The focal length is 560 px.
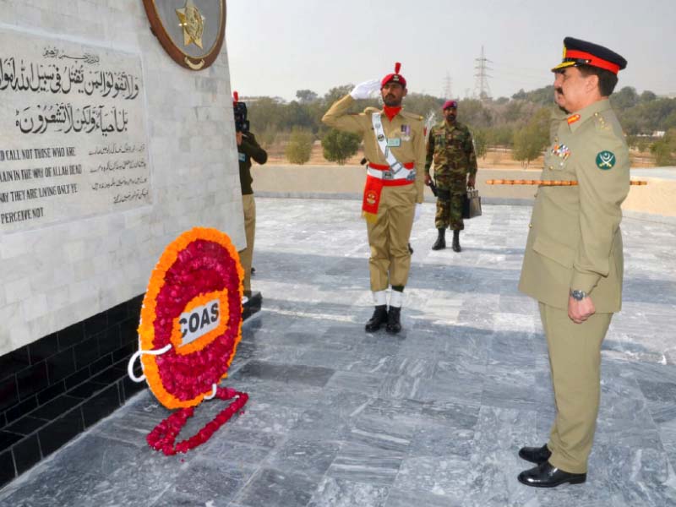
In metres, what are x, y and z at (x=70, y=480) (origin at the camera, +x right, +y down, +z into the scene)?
(-1.26, 1.07, 2.66)

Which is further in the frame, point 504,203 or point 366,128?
point 504,203

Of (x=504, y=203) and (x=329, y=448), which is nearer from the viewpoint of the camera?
(x=329, y=448)

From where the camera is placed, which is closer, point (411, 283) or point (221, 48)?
point (221, 48)

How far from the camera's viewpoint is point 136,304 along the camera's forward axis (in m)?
3.68

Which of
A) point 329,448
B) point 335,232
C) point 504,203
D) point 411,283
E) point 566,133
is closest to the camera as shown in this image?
point 566,133

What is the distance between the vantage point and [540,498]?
8.25 ft

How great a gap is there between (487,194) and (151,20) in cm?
1063

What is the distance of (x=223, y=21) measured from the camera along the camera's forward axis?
14.5 feet

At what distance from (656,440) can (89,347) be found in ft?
10.4

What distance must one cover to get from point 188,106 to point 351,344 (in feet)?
7.06

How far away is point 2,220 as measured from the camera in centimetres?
264

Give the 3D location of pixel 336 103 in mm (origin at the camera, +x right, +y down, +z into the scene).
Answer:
(-10, -1199, 4508)

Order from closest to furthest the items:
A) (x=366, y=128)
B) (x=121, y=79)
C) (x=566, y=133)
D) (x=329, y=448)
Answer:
(x=566, y=133), (x=329, y=448), (x=121, y=79), (x=366, y=128)

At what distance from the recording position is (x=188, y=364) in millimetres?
2957

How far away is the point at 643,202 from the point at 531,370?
792 centimetres

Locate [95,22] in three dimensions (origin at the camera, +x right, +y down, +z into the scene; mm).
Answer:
(-1381, -1318, 3215)

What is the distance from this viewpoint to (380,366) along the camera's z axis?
393cm

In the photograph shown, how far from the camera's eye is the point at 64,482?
2637 mm

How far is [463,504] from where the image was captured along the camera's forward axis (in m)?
2.46

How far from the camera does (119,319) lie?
3.55m

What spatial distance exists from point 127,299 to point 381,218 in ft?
6.74

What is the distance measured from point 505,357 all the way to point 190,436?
2.27 metres
